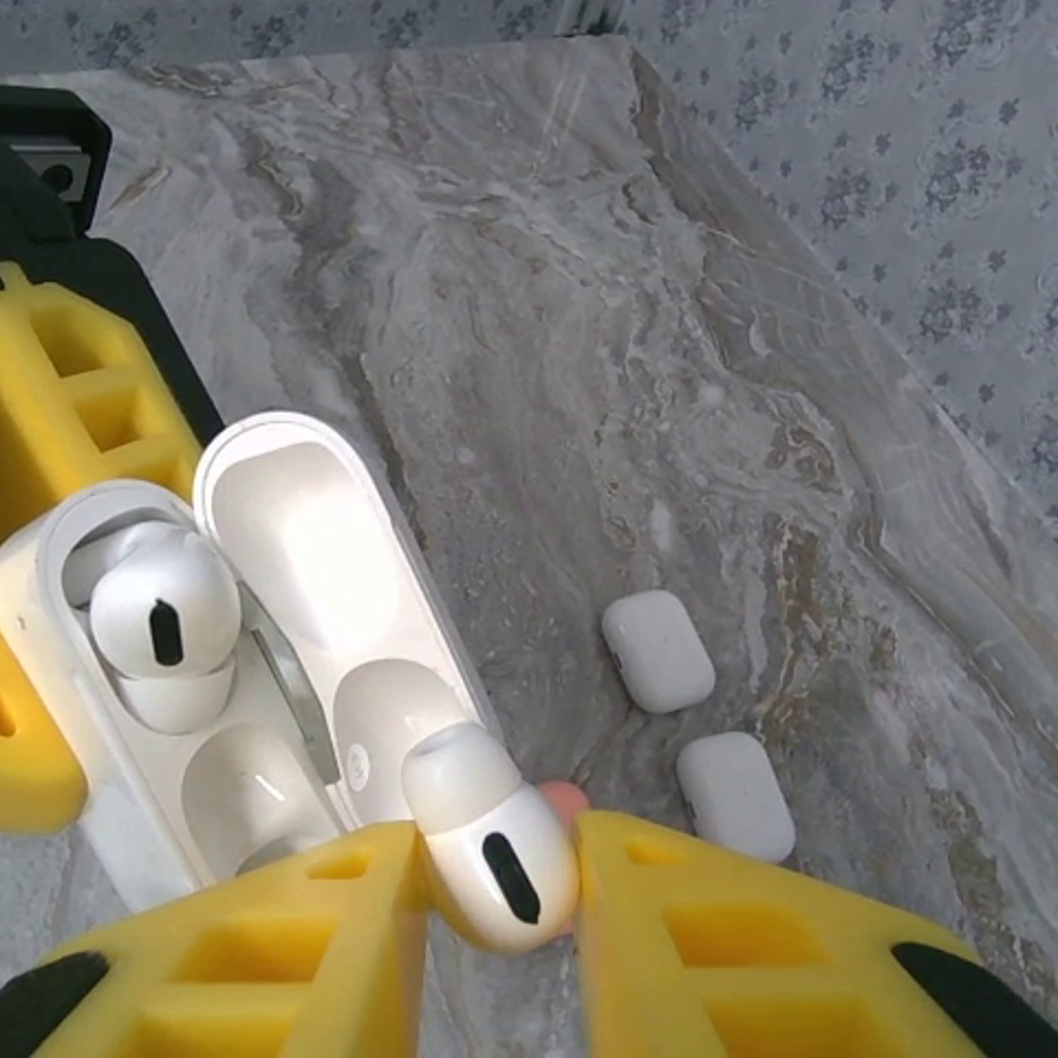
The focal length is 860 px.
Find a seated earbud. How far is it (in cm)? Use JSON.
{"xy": [162, 624], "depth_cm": 8.7}
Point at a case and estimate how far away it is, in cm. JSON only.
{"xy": [45, 596], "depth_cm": 8.8}
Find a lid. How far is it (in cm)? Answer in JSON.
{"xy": [298, 530], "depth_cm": 10.2}
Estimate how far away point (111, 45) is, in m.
0.609
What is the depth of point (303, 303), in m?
0.495
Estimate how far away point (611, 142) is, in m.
0.651
